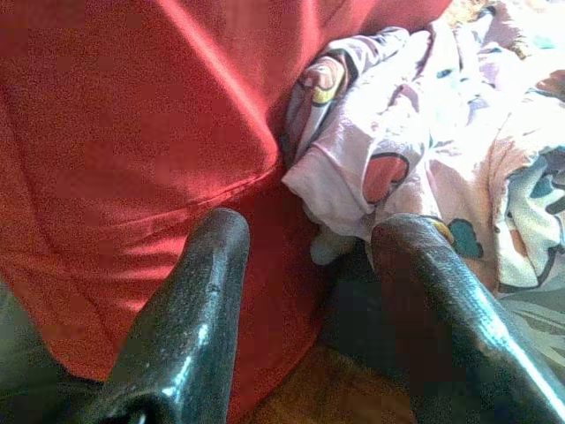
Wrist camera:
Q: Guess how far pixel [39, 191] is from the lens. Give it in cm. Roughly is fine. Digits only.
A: 19
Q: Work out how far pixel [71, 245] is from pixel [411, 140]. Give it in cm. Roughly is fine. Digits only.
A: 33
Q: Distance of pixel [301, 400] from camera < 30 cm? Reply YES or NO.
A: NO.
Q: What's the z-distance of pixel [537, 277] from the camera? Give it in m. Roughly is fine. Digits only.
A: 0.33
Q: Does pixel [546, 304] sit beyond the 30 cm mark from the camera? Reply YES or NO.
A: YES.
